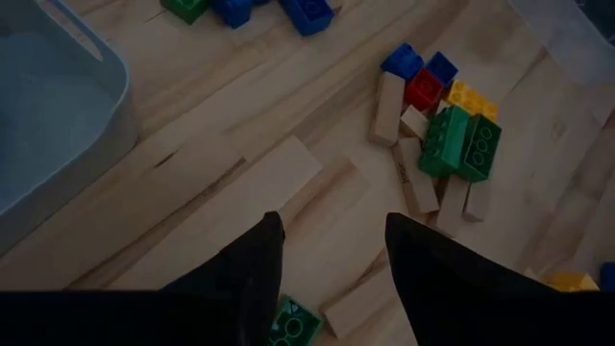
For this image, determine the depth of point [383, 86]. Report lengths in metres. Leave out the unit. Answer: 0.318
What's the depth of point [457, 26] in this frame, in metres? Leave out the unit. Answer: 0.395
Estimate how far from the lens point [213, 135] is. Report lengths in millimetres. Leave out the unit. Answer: 265
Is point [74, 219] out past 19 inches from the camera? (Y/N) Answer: N
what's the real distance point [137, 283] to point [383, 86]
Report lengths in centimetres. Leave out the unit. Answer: 27.9
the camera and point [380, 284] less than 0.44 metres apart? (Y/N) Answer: Y
